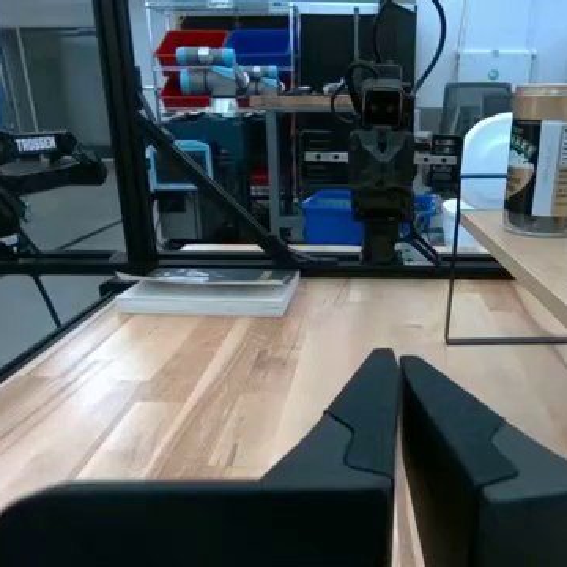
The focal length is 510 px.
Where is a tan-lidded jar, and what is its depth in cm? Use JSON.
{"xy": [553, 107], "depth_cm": 36.4}
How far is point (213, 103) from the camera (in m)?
2.536
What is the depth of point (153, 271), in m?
0.748
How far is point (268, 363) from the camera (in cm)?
51.2
